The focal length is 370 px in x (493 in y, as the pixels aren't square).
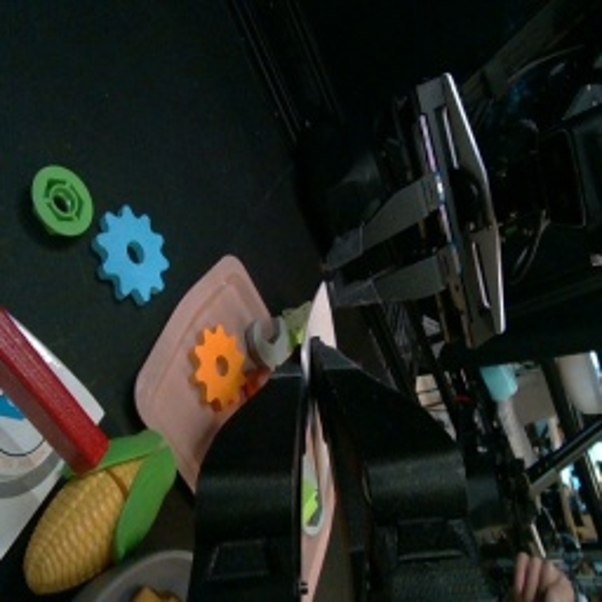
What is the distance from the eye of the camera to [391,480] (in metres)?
0.071

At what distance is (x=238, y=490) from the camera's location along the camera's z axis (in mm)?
70

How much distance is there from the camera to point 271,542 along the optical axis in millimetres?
70

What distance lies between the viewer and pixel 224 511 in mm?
69

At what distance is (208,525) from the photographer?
0.069 meters

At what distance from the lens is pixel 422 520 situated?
7.1 cm

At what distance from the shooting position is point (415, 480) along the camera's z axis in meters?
0.071
